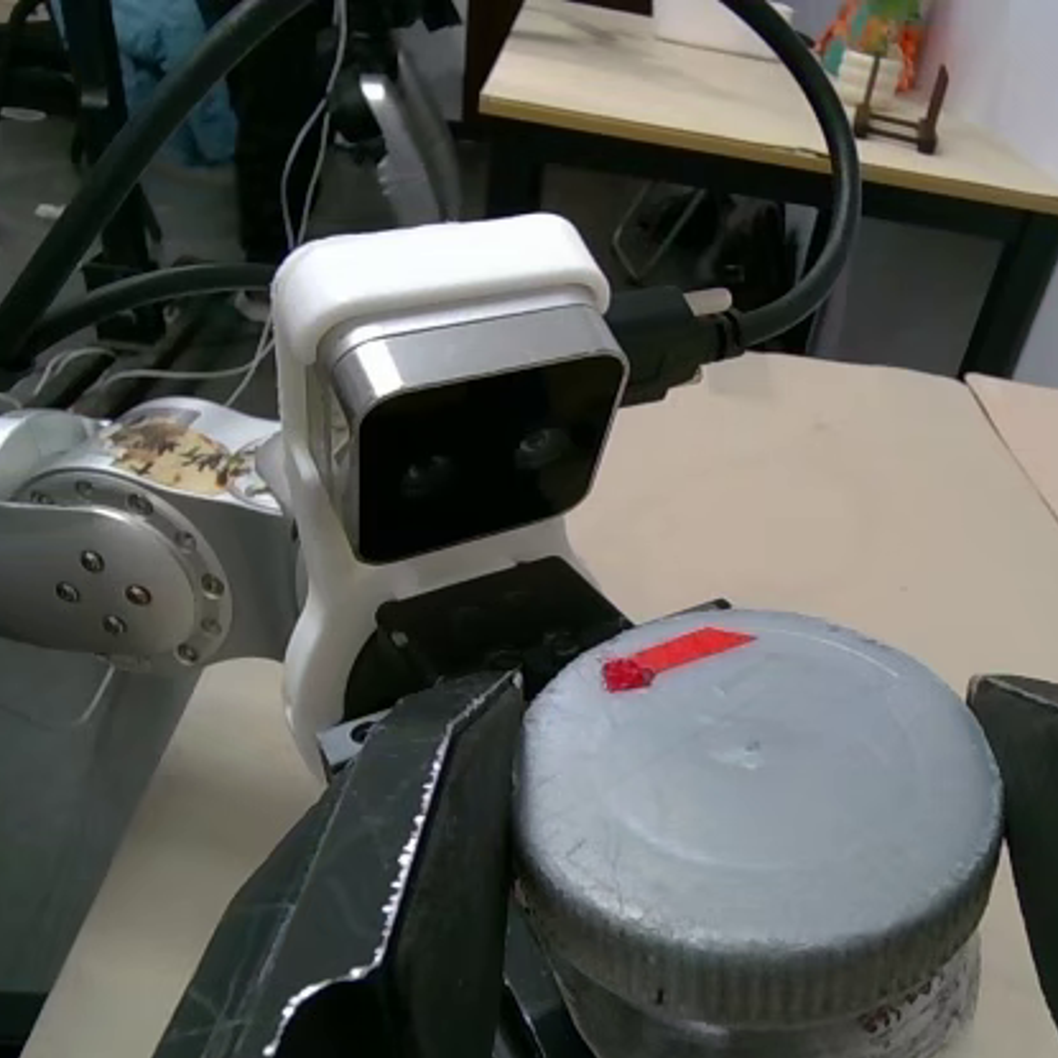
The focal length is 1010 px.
Q1. how wide the lid is? Reply in plain English.
A1. The lid is approximately 0.043 meters in width.

Q2. Camera distance of the lid? Reply in plain English.
A2. Seen from the camera, the lid lies at a depth of 0.091 meters.

